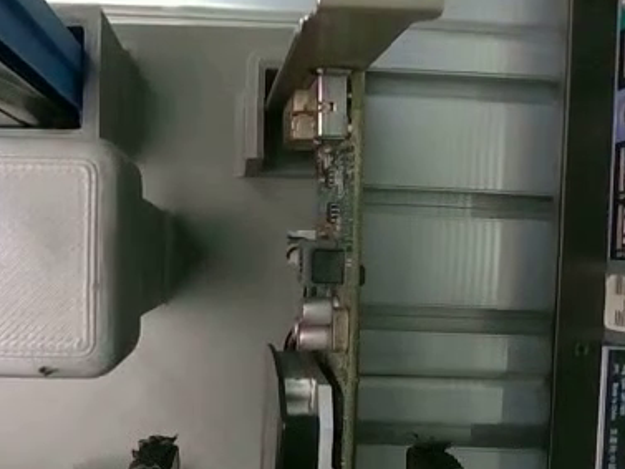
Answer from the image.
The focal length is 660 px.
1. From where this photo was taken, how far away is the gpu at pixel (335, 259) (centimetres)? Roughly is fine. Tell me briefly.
15 centimeters or so.
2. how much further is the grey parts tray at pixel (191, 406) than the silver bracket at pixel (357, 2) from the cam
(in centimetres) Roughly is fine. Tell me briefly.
About 12 centimeters.
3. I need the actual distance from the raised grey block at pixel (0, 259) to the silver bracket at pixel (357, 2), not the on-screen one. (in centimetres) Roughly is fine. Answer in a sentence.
I get 6 centimeters.
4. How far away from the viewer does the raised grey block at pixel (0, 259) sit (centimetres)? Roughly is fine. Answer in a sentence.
It's about 7 centimeters away.
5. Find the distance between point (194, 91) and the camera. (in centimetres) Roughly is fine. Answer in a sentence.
It's roughly 22 centimeters from the lens.
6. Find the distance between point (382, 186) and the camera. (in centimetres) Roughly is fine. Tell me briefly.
23 centimeters, roughly.
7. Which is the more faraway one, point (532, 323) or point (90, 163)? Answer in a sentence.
The more distant is point (532, 323).
